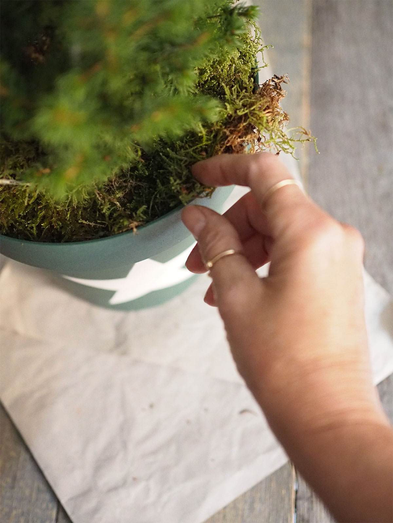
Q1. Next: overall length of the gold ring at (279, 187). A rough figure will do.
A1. 19 mm.

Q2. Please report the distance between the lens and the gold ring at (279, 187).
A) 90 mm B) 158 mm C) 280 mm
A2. C

